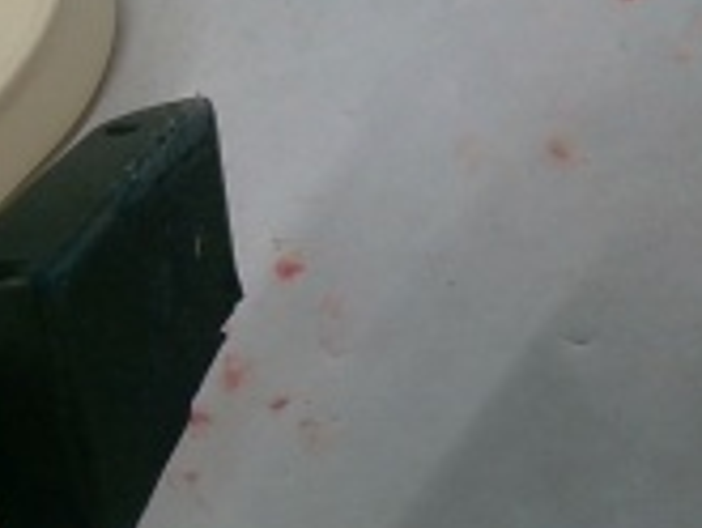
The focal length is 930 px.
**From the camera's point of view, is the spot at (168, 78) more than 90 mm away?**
yep

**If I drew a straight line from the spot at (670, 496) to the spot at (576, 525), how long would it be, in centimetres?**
about 1.3 cm

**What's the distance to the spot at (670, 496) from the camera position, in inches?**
about 4.5 in

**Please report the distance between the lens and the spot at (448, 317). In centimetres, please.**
about 13.4 cm

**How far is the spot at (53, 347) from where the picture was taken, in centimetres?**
about 7.9 cm

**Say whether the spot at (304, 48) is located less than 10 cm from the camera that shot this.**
nope

